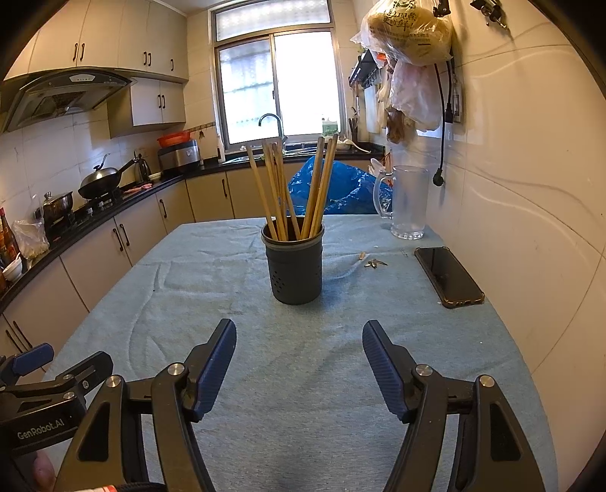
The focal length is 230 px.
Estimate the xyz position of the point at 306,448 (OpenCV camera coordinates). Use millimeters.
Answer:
(7, 162, 153)

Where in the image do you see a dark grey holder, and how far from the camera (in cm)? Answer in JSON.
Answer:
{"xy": [296, 263], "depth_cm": 28.6}

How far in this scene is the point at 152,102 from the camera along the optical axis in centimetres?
123.8

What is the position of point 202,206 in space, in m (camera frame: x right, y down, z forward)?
(-0.739, -0.423, 1.635)

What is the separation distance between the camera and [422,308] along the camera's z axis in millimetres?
288

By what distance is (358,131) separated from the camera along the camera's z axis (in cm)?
163.3

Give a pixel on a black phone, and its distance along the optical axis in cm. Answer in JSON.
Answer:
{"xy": [449, 276], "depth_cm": 32.4}

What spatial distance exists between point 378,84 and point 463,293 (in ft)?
4.546

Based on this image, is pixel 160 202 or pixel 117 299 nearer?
pixel 117 299

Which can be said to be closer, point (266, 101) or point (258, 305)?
point (258, 305)

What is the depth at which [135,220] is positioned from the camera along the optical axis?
105.9cm

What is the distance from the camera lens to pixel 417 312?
11.09 inches

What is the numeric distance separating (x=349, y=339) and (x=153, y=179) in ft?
6.127

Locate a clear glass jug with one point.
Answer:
(407, 203)

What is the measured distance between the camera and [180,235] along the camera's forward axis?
57.6 centimetres

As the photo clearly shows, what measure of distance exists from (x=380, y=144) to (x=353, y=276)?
1377mm

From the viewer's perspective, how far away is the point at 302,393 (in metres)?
0.204

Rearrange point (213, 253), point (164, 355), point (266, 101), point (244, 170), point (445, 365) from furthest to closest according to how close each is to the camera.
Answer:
point (266, 101) → point (244, 170) → point (213, 253) → point (164, 355) → point (445, 365)

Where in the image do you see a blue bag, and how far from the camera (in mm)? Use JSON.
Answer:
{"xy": [341, 186], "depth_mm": 842}

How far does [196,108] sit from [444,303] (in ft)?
7.746

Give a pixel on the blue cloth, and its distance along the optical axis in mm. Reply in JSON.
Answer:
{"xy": [212, 273], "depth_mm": 406}

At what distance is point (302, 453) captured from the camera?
0.149 m
